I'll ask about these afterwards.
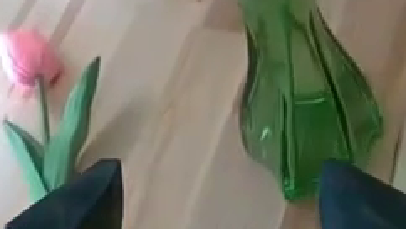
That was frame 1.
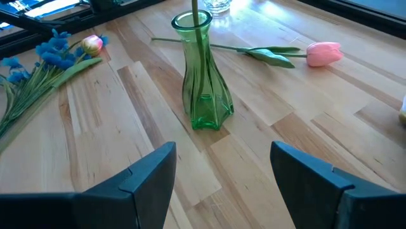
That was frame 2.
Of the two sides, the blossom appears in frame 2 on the right.
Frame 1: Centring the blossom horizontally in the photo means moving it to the right.
